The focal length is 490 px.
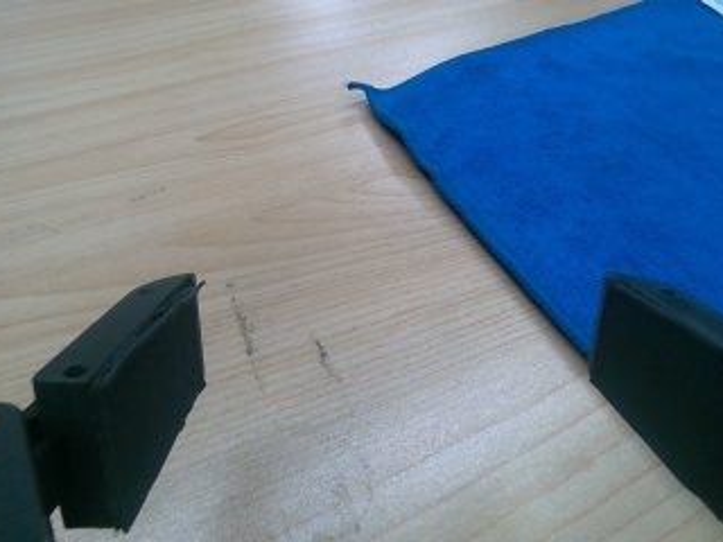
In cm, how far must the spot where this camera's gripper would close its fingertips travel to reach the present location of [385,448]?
5.0

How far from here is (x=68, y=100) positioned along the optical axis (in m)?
0.224

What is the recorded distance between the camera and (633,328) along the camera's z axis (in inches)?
3.40

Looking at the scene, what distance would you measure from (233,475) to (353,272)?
0.254 feet

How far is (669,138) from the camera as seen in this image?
0.754 ft

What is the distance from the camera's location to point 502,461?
14.0cm

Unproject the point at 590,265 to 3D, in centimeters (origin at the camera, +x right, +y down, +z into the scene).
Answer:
(8.4, -0.2, 18.2)

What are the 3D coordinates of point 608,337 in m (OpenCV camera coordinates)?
(0.046, 0.013, 0.093)

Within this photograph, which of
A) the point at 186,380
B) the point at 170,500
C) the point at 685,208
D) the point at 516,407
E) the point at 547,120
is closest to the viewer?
the point at 186,380

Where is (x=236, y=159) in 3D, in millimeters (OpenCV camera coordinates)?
(-54, -48, 207)

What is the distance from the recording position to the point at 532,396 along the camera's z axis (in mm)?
152

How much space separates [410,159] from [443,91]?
49 millimetres

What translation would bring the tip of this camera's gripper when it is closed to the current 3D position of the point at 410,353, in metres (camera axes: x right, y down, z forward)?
(0.010, 0.019, 0.044)

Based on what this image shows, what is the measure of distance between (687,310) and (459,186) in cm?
13.0

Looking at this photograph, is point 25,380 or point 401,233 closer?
point 25,380

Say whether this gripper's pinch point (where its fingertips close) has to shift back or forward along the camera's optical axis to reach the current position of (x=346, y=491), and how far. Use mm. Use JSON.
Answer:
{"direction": "forward", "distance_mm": 18}

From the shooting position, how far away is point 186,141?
0.694 feet

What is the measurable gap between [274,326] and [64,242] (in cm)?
8.6

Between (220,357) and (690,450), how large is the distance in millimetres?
122

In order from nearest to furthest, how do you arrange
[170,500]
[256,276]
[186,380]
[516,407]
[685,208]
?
[186,380] < [170,500] < [516,407] < [256,276] < [685,208]

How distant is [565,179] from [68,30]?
26.8 cm

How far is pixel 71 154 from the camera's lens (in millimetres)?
203

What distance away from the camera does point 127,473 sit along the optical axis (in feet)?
0.223

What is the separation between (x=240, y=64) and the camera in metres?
0.249

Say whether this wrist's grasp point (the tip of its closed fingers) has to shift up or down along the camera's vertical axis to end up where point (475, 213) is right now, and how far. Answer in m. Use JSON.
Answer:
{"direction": "up", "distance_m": 0.030}

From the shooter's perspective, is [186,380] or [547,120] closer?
[186,380]

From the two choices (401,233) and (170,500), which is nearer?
(170,500)
